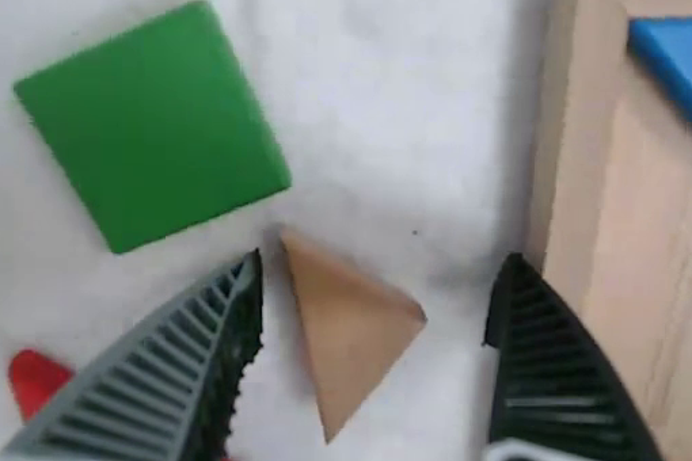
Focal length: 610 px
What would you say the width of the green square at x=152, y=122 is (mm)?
Looks like 36 mm.
